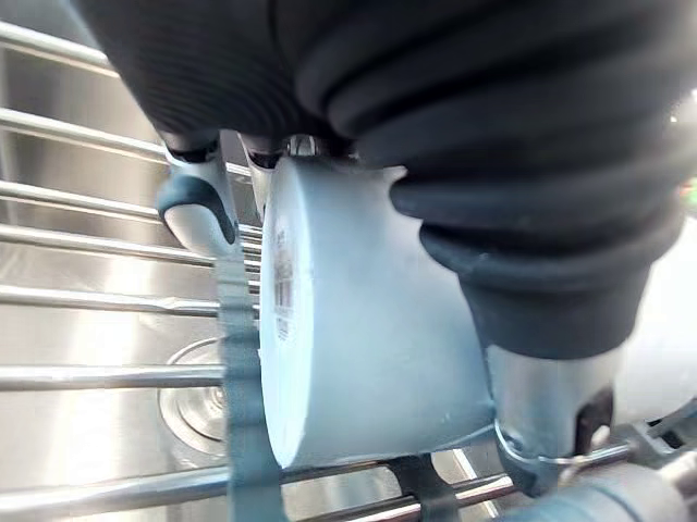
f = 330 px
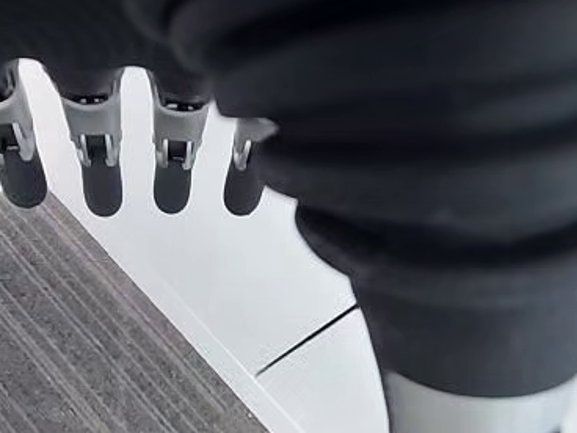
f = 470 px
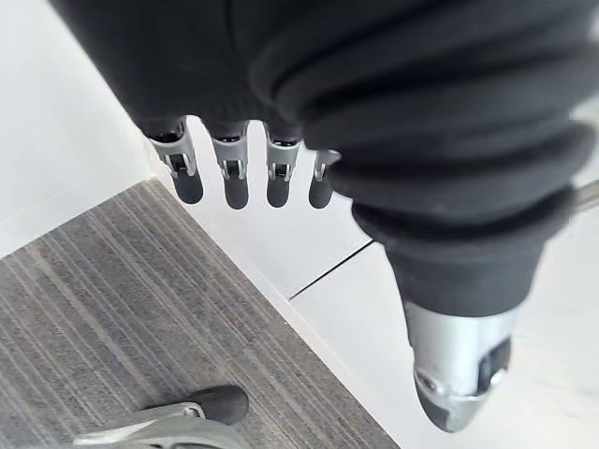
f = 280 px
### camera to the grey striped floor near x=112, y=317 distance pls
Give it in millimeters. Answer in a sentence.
I'd say 556 millimeters.

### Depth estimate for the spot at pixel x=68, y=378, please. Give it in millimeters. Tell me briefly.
Close to 507 millimeters.

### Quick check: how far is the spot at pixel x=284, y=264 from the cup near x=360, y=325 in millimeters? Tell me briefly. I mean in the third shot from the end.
About 29 millimeters apart.

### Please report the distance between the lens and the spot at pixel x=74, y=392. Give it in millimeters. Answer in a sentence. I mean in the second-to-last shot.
The depth is 553 millimeters.

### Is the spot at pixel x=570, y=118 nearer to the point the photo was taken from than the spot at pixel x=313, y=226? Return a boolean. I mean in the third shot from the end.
True

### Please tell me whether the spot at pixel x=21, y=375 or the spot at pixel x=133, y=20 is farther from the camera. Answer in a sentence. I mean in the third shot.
The spot at pixel x=21, y=375 is deeper.

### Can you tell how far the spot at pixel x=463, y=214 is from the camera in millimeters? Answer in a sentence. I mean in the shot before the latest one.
That's 54 millimeters.

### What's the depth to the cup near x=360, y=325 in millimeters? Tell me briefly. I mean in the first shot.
Roughly 77 millimeters from the viewpoint.

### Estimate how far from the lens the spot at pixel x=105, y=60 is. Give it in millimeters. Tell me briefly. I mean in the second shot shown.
83 millimeters.

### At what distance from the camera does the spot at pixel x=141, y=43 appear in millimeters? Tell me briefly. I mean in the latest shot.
60 millimeters from the camera.

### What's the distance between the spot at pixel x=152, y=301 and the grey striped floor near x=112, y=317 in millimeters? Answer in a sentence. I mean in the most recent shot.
I'd say 72 millimeters.

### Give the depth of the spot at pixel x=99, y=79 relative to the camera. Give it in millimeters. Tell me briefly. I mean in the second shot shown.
125 millimeters from the camera.

